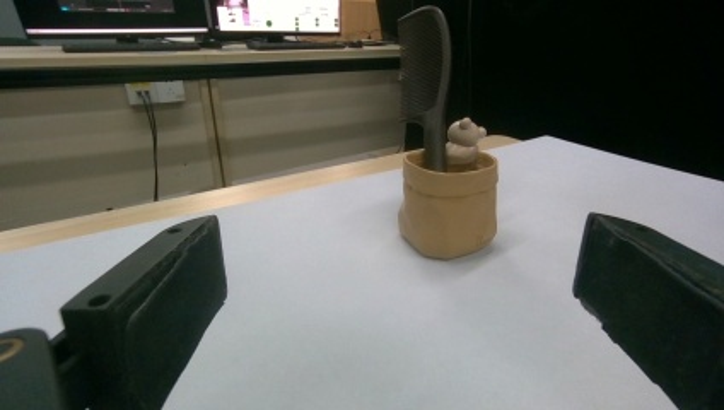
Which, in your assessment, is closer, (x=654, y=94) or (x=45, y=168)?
(x=654, y=94)

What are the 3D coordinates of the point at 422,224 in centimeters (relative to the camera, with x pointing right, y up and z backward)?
(4.8, -1.6, -29.8)

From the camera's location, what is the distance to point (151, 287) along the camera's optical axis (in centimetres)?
6.4

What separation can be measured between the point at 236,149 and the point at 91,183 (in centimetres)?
49.9

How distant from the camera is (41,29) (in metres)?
1.29

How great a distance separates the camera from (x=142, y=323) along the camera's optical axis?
6.1 cm

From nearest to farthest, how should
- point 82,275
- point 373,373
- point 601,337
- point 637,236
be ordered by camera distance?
1. point 637,236
2. point 373,373
3. point 601,337
4. point 82,275

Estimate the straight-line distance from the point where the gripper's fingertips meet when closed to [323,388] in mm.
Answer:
129

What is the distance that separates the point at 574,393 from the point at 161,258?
0.22 meters

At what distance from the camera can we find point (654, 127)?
822 mm

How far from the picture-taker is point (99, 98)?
1.15 meters

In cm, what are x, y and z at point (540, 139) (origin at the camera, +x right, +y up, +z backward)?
(30.4, 11.3, -63.2)

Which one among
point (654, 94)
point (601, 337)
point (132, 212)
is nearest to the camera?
point (601, 337)

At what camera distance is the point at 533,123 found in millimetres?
1137

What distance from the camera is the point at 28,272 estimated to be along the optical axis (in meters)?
0.28

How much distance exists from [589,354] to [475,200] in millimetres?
125

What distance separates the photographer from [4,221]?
1142 mm

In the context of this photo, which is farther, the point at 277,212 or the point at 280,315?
the point at 277,212

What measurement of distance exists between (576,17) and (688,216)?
79.3cm

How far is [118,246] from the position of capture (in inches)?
12.39

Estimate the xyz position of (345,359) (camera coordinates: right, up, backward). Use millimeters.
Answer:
(-10, -90, -216)

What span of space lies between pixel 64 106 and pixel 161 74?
0.38 m

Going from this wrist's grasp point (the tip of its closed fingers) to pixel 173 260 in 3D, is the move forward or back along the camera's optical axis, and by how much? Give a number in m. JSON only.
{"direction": "back", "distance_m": 0.042}

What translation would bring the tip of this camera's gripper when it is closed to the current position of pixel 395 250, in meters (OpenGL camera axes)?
(0.019, -0.032, -0.208)

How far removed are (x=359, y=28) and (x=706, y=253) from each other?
2025 millimetres

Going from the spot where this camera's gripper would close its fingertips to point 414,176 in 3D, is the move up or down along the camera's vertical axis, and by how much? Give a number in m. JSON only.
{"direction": "up", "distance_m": 0.029}

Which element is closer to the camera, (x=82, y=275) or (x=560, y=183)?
(x=82, y=275)
